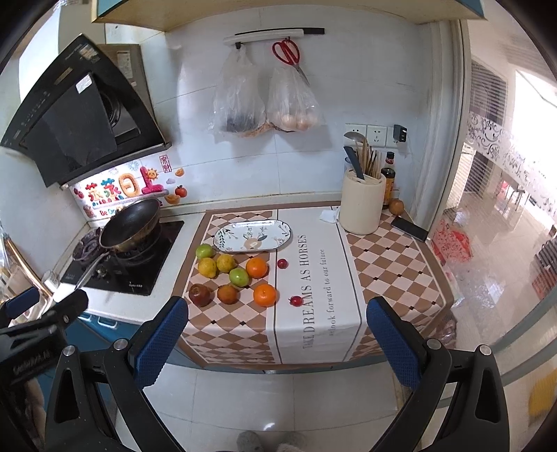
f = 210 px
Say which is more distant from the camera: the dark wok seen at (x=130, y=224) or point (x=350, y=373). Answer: My answer is point (x=350, y=373).
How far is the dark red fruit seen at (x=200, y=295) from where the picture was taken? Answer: Estimated at 55.4 cm.
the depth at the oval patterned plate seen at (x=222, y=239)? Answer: 77.5 cm, roughly.
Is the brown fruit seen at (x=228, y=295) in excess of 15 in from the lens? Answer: Yes.
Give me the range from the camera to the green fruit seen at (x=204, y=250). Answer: Roughly 69.4 cm.
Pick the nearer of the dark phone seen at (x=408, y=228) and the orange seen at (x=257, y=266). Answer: That would be the orange.
